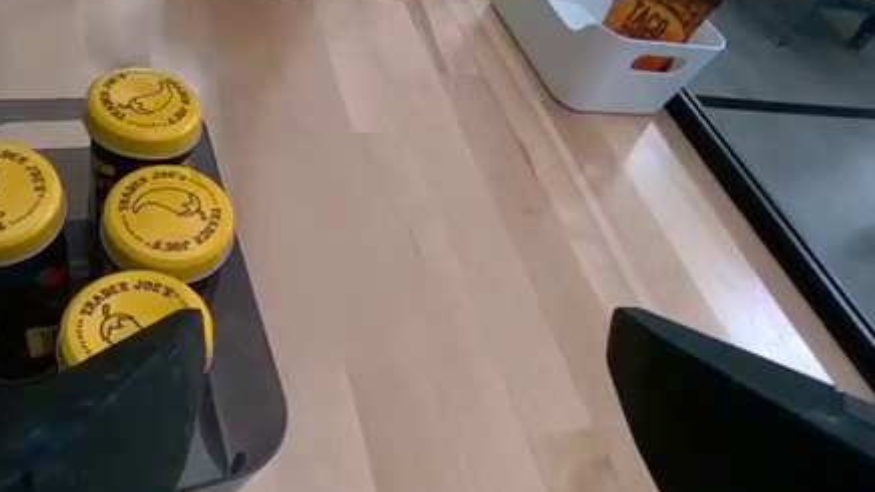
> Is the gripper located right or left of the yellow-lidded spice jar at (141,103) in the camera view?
Right.
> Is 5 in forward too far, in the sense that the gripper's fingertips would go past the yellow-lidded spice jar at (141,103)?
Nope.
